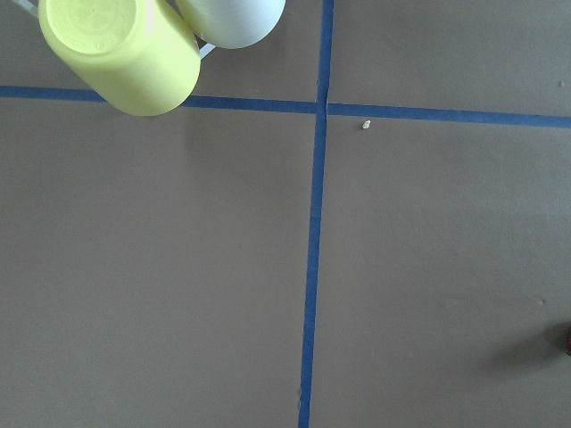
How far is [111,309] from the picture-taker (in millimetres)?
367

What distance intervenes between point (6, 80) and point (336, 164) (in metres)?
0.294

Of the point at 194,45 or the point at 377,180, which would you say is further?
the point at 377,180

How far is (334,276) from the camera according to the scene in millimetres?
366

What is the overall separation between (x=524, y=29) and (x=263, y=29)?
237 mm

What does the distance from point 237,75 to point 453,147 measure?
0.197 m

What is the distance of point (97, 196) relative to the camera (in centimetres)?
36.2

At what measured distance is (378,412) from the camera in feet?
1.223

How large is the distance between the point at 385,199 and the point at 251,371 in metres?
0.194

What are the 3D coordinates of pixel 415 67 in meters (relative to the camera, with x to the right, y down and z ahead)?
(0.111, -0.128, 0.356)

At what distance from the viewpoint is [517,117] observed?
1.175 feet

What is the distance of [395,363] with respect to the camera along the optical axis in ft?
1.215

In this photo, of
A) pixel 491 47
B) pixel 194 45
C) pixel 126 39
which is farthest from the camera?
pixel 491 47

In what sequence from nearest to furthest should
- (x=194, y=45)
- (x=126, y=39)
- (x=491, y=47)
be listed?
(x=126, y=39)
(x=194, y=45)
(x=491, y=47)

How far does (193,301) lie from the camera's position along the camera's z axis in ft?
1.204

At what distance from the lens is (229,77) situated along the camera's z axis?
0.356 m

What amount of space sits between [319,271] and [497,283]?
15.7 cm

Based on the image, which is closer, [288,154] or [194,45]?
[194,45]

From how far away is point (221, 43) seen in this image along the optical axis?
27.4cm

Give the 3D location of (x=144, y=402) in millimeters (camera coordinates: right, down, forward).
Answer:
(-127, 167, 372)

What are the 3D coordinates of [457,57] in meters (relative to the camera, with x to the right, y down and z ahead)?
(0.147, -0.136, 0.355)

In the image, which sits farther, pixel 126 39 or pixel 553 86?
pixel 553 86

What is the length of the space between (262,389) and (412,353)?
13.8 cm
